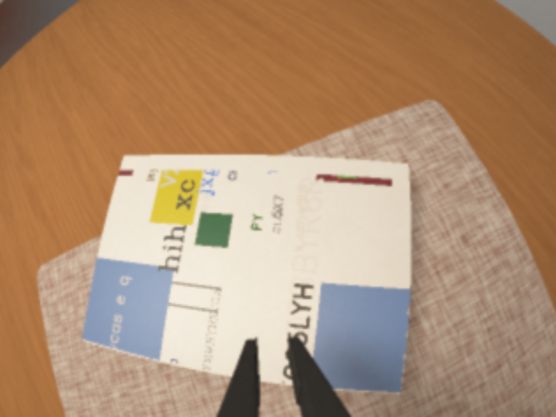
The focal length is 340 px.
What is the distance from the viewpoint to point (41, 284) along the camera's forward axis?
229 mm

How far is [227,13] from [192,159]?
0.649 feet

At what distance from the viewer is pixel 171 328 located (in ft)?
0.619

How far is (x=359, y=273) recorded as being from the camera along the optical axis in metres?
0.189

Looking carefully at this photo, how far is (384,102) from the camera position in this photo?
252 millimetres

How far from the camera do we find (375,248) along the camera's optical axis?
0.193 metres

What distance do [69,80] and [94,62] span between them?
36mm

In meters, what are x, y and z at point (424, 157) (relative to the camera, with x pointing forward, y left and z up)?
(0.230, -0.108, 0.039)

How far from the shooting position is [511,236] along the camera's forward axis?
201 mm

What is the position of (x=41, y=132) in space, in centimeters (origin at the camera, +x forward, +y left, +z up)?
(29.5, 25.4, 8.8)

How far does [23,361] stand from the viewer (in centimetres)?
20.5

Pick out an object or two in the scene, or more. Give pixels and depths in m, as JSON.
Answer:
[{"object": "book", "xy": [257, 264], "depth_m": 0.198}]

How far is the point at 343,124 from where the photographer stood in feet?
0.813

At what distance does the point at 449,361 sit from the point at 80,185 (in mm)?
317

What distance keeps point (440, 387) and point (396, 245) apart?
96 mm
